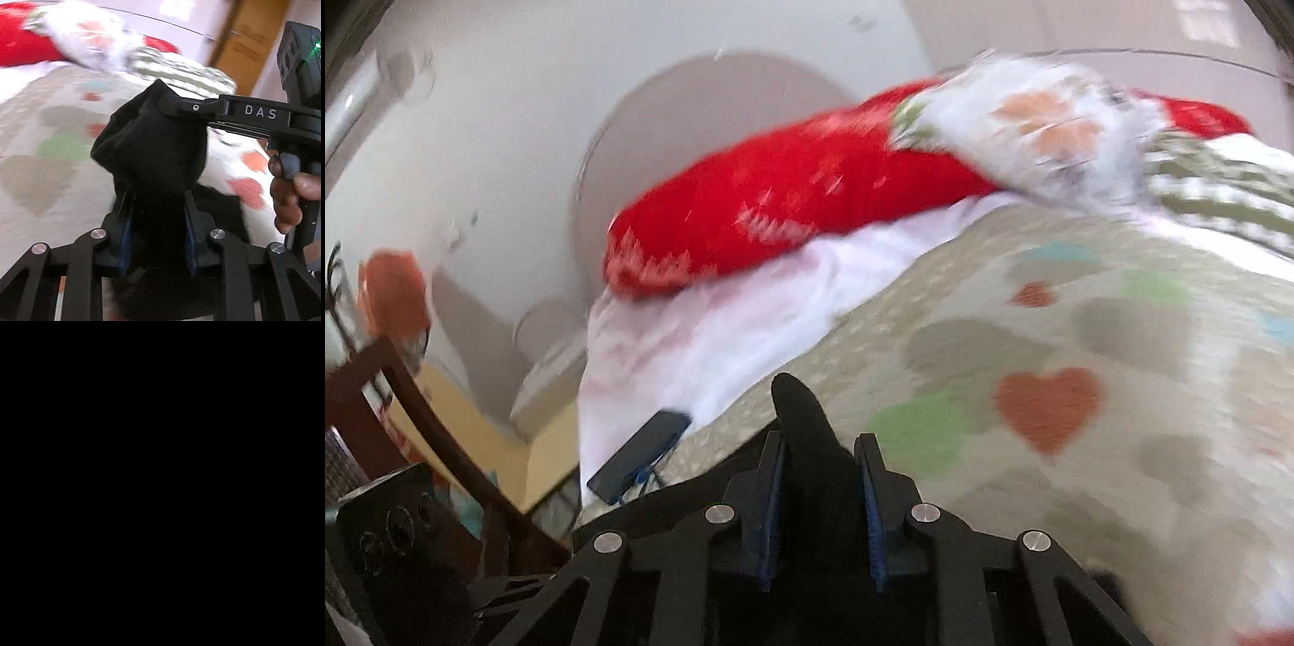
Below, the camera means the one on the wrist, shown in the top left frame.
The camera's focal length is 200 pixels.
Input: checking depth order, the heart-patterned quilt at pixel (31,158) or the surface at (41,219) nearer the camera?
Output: The surface at (41,219)
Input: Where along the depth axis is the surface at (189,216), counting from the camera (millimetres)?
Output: Around 93 millimetres
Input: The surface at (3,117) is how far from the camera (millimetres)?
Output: Around 302 millimetres
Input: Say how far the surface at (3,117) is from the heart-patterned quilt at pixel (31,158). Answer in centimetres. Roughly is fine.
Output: Around 14 centimetres
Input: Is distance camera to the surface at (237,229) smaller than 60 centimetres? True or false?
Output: True
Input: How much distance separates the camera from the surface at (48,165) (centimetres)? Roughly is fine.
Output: Around 27 centimetres
